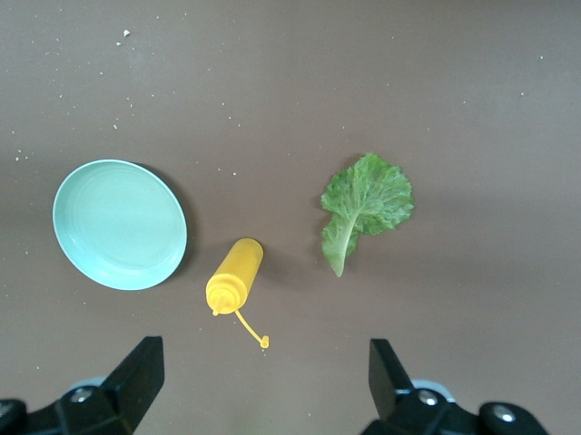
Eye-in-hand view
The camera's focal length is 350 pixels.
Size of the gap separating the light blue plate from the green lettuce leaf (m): 0.195 m
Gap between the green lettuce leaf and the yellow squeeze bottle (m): 0.084 m
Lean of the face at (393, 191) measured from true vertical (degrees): 80 deg
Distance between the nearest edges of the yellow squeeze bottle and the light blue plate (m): 0.072 m
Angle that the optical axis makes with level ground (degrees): 74 deg
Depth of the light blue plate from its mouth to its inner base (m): 0.021 m
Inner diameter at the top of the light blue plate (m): 0.187 m
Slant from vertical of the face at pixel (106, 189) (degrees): 82 deg
